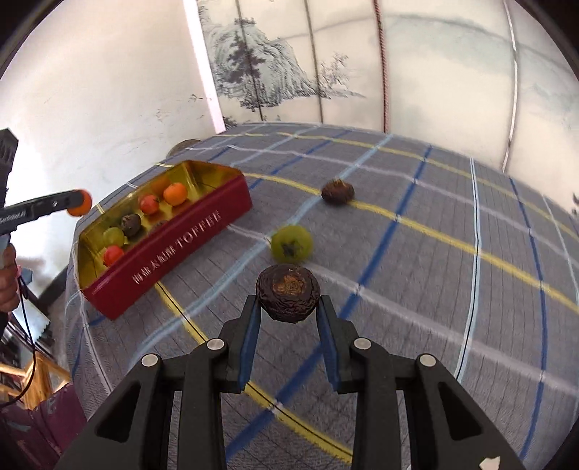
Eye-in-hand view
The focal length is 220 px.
**Question:** The tin at x=174, y=250 and the dark wrinkled fruit at x=288, y=291: which is further from the camera?
(1) the dark wrinkled fruit
(2) the tin
**Answer:** 2

**Question:** Estimate the camera's range to the green fruit at x=291, y=243.
(1) 185 millimeters
(2) 103 millimeters
**Answer:** 1

**Question:** quick q: the surface at x=208, y=307 farther from cam than the surface at x=283, y=108?
(1) Yes
(2) No
**Answer:** 2

